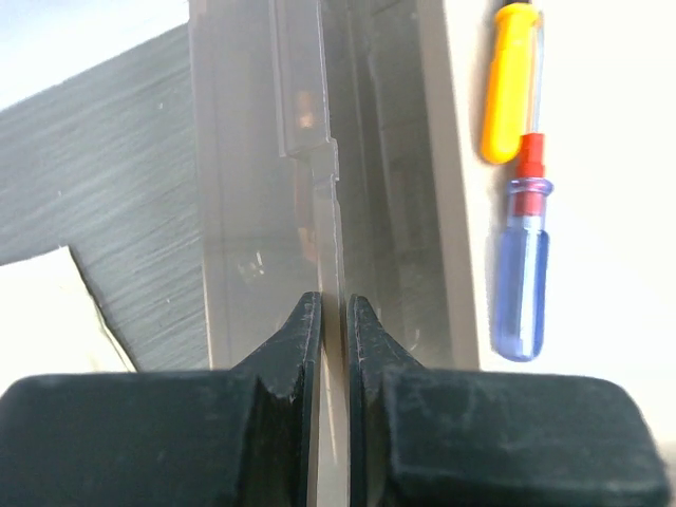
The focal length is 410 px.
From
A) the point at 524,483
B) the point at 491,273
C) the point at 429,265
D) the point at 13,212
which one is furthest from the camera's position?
the point at 13,212

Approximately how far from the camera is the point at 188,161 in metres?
0.417

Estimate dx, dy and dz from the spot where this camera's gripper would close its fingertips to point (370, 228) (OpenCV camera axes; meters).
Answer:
(0.029, -0.040, 0.206)

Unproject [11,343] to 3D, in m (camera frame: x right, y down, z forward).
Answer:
(-0.287, 0.077, 0.358)

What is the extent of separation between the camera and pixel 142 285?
40.4 centimetres

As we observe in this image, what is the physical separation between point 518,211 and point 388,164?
0.120 m

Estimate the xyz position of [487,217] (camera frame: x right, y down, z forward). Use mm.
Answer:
(107, -28, 296)

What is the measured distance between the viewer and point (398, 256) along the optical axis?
1.144 feet

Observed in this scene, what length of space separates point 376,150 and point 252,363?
0.301 m

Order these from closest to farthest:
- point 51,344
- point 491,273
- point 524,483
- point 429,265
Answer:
point 524,483 < point 491,273 < point 429,265 < point 51,344

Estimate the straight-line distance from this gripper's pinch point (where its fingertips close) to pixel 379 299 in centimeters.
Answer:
20.5

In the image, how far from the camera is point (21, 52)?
408mm

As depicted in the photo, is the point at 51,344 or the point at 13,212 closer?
the point at 51,344

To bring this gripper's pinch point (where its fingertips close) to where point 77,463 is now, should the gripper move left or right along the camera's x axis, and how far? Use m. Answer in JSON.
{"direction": "left", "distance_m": 0.017}

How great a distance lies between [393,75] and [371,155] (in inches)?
2.84

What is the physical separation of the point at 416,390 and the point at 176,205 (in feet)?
1.373

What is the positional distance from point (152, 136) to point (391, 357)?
0.410m

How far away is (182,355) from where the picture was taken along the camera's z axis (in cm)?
40.0

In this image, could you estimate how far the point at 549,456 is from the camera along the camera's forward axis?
1.22 inches

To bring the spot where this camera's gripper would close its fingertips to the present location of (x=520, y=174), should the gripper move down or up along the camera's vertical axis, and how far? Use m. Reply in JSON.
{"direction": "up", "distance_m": 0.073}

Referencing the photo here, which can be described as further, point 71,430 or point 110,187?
point 110,187

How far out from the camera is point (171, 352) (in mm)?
399

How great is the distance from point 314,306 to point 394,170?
0.249m

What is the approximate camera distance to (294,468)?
0.065 meters

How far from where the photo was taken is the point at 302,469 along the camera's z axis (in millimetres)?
68

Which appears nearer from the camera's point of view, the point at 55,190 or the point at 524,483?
the point at 524,483

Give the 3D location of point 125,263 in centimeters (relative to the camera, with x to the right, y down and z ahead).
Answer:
(-21.0, 0.8, 40.5)
